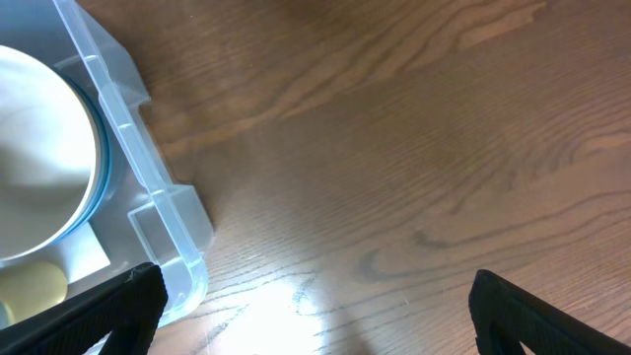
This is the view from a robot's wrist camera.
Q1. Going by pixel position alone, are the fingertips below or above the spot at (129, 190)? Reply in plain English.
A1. In the photo, the fingertips are below the spot at (129, 190).

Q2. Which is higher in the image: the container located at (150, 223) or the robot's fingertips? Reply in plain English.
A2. The container located at (150, 223) is higher in the image.

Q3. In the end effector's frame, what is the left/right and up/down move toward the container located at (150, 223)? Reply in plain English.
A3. Aligning the claw with the container located at (150, 223) in the tool frame takes 0.18 m to the left and 0.12 m down.

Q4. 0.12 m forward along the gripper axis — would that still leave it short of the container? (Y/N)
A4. Y

